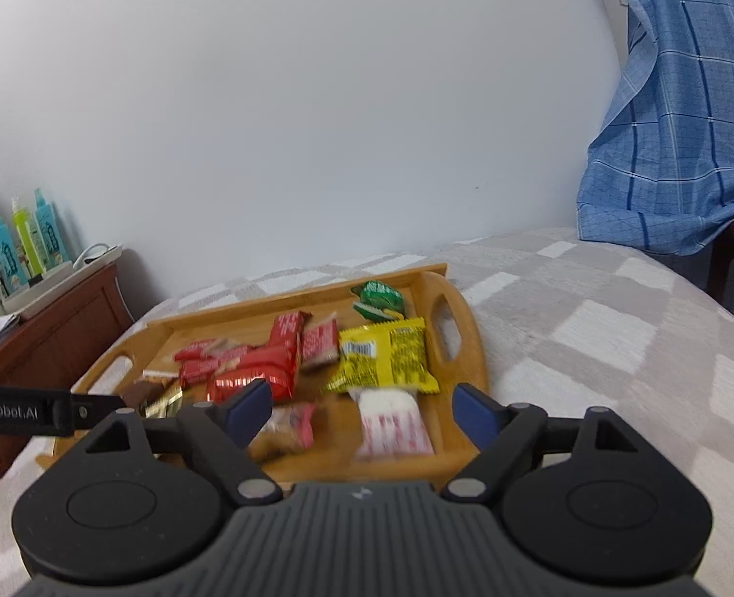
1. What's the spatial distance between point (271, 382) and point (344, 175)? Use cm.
43.2 centimeters
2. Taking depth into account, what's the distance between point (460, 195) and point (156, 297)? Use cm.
63.7 centimeters
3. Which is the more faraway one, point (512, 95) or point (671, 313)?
point (512, 95)
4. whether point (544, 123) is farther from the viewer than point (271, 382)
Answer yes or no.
yes
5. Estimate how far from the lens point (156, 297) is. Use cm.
68.0 centimeters
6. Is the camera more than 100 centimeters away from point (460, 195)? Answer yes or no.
no
